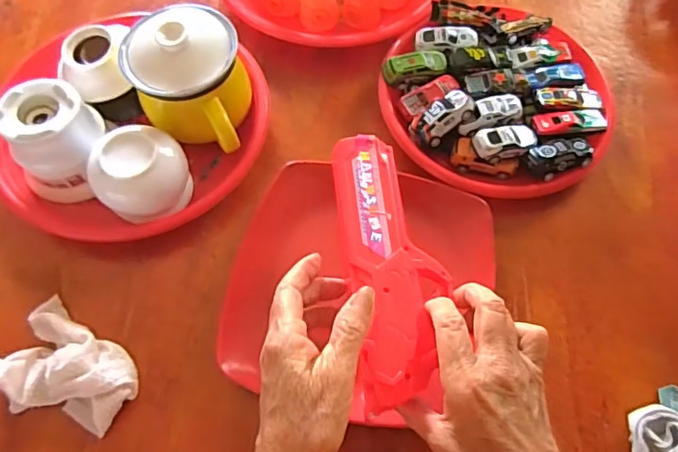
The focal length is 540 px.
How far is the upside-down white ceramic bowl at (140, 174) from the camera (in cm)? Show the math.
Opposite edges: (87, 175), (192, 175)
Physical size ≈ 8.8 cm
Size in pixels = 192 - 87 = 105 px
Depth = focal length · physical size / size in pixels = 540 · 8.8 / 105 = 45.3 cm
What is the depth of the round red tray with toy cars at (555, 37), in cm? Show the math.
Opposite edges: (380, 113), (615, 113)
Physical size ≈ 23.2 cm
Size in pixels = 615 - 380 = 235 px
Depth = focal length · physical size / size in pixels = 540 · 23.2 / 235 = 53.3 cm
